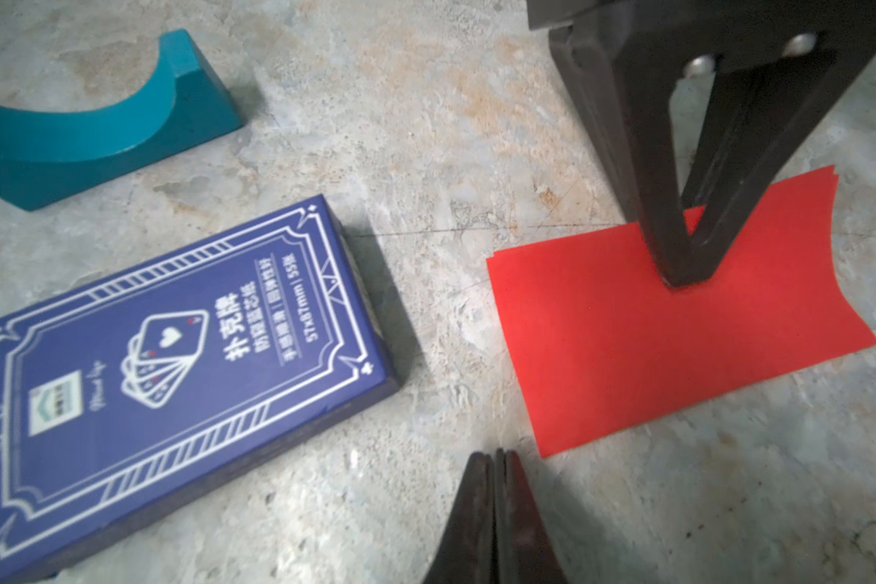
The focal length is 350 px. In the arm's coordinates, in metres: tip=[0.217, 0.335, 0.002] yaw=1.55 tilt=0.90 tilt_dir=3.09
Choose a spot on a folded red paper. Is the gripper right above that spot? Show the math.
Folded red paper: at (655, 357)
Going straight down, the gripper lands at: (488, 476)
Gap right in the image: about 0.052 m
Gap up in the image: about 0.031 m
Image right, in the arm's axes = (cos(yaw), sin(yaw)) = (cos(1.55), sin(1.55)) = (0.021, 1.000)
Image up, in the arm's axes = (-sin(yaw), cos(yaw)) = (-1.000, 0.021)
Move = gap right * image right + gap up * image up = 0.052 * (0.021, 1.000) + 0.031 * (-1.000, 0.021) = (-0.030, 0.053) m
Target = tip + move = (0.217, 0.335) + (-0.030, 0.053) = (0.187, 0.388) m
Distance to move = sqrt((-0.030)^2 + 0.053^2) = 0.061 m
Lined up (within 0.02 m)? 0.061 >= 0.02, so no
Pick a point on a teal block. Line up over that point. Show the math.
Teal block: at (85, 124)
Going straight down, the gripper lands at: (488, 476)
Gap right in the image: about -0.148 m
Gap up in the image: about 0.105 m
Image right, in the arm's axes = (cos(yaw), sin(yaw)) = (cos(1.55), sin(1.55)) = (0.021, 1.000)
Image up, in the arm's axes = (-sin(yaw), cos(yaw)) = (-1.000, 0.021)
Move = gap right * image right + gap up * image up = -0.148 * (0.021, 1.000) + 0.105 * (-1.000, 0.021) = (-0.108, -0.146) m
Target = tip + move = (0.217, 0.335) + (-0.108, -0.146) = (0.109, 0.189) m
Distance to move = sqrt((-0.108)^2 + (-0.146)^2) = 0.182 m
Lined up before moving (within 0.02 m)? 0.182 >= 0.02, so no
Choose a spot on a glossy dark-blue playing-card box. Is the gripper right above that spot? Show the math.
Glossy dark-blue playing-card box: at (166, 368)
Going straight down, the gripper lands at: (488, 476)
Gap right in the image: about -0.081 m
Gap up in the image: about 0.022 m
Image right, in the arm's axes = (cos(yaw), sin(yaw)) = (cos(1.55), sin(1.55)) = (0.021, 1.000)
Image up, in the arm's axes = (-sin(yaw), cos(yaw)) = (-1.000, 0.021)
Move = gap right * image right + gap up * image up = -0.081 * (0.021, 1.000) + 0.022 * (-1.000, 0.021) = (-0.024, -0.081) m
Target = tip + move = (0.217, 0.335) + (-0.024, -0.081) = (0.193, 0.254) m
Distance to move = sqrt((-0.024)^2 + (-0.081)^2) = 0.084 m
Lined up (within 0.02 m)? 0.084 >= 0.02, so no
